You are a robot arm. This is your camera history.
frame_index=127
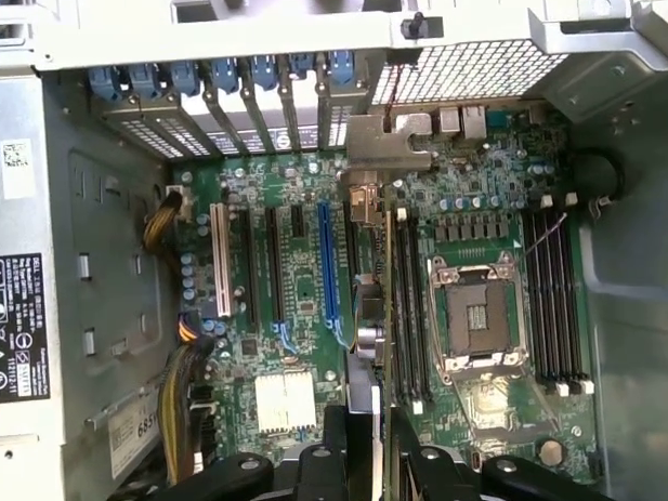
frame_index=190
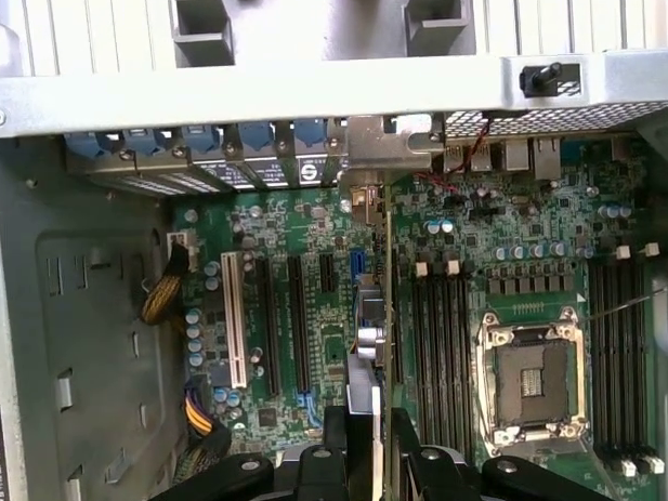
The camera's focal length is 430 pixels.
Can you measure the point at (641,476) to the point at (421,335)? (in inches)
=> approximately 7.6 inches
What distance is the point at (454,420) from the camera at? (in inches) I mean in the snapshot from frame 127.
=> approximately 13.1 inches
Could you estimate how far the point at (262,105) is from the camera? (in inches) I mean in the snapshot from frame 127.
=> approximately 9.5 inches
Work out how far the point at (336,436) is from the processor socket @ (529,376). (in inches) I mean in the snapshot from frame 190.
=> approximately 9.1 inches
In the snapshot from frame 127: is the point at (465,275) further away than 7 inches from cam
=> yep
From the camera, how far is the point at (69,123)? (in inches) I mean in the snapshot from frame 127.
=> approximately 8.2 inches
